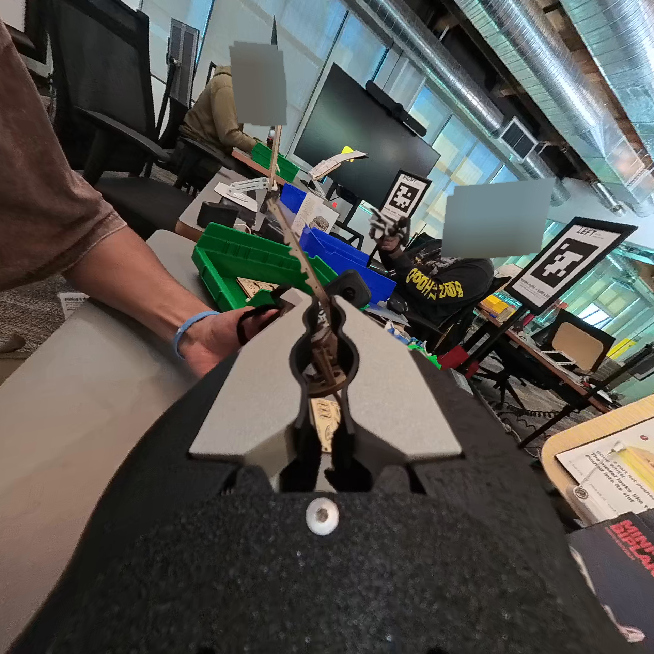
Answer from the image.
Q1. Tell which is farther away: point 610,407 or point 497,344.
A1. point 497,344

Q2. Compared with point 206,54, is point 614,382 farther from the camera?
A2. no

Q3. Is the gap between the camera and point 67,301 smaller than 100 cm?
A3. yes

